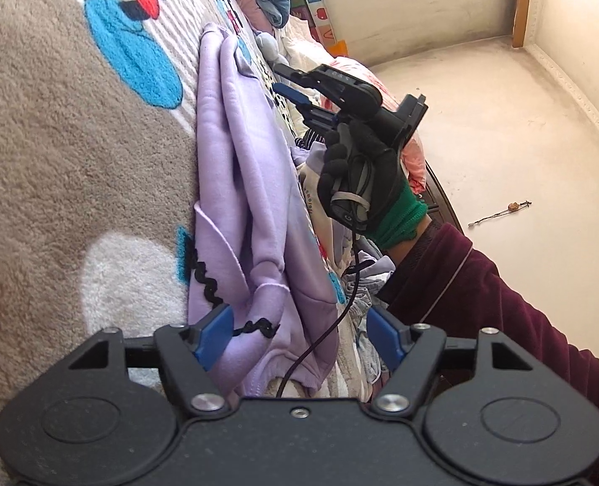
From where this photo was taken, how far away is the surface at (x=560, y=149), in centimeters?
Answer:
135.6 cm, roughly.
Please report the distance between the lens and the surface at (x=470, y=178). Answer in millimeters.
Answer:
Depth: 1504 mm.
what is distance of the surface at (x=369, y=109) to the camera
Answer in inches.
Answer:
I'd say 12.7 in.
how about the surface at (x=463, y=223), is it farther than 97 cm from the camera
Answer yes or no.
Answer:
Yes
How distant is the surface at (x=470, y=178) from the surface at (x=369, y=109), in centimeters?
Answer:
~147.0 cm
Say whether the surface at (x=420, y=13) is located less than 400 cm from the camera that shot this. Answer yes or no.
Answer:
Yes
